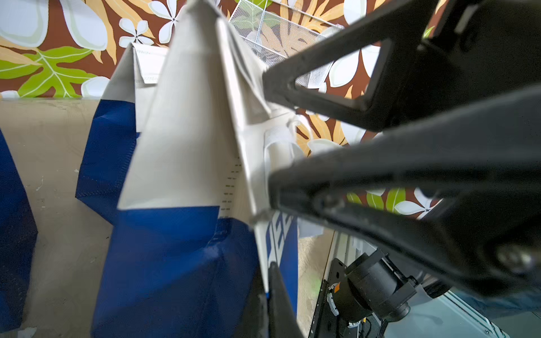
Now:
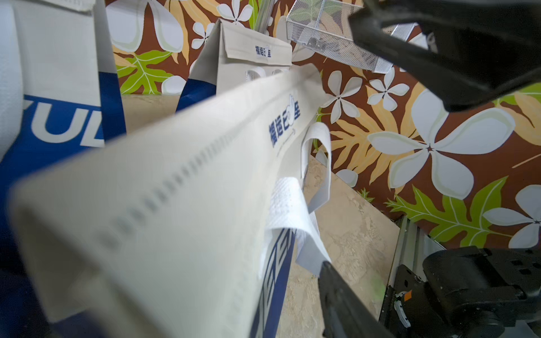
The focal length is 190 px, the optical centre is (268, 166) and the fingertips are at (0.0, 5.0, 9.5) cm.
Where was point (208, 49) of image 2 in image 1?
[123, 70]
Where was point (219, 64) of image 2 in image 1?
[136, 88]
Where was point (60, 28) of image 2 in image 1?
out of view
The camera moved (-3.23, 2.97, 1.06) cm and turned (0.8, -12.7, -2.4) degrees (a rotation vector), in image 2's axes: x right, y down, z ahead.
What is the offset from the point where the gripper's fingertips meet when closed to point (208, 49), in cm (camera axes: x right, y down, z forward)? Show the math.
Same point in image 1: (123, 70)
Lens distortion: small
Corrected for the turn = (123, 70) rotated by (-0.8, 12.7, 2.4) degrees = (185, 80)
Shift in y = 80 − 49 = 31 px
Pixels from centre = 80 − 166 = -86 px
Depth = (focal length × move down − pixels from centre × move ahead) ÷ shift = (190 × 2.97 − (-86) × 1.06) ÷ 31 = (564.3 − (-91.16)) ÷ 31 = 655.46 ÷ 31 = 21.1 cm
Right of the camera ≈ -6.6 cm
Down from the camera ≈ -12.2 cm
Offset = (right, down, depth) − fingertips = (-6.6, -12.2, 21.1) − (0.0, 5.0, 9.5) = (-6.6, -17.2, 11.6) cm
Would closing now pinch that exact spot? no
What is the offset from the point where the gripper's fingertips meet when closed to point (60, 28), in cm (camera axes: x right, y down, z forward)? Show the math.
Same point in image 1: out of view, so can't triangulate
Estimated depth ≈ 11.7 cm
Right of the camera ≈ -12.9 cm
Down from the camera ≈ -8.0 cm
Offset = (right, down, depth) − fingertips = (-12.9, -8.0, 11.7) − (0.0, 5.0, 9.5) = (-12.9, -13.0, 2.2) cm
Would closing now pinch that exact spot? no
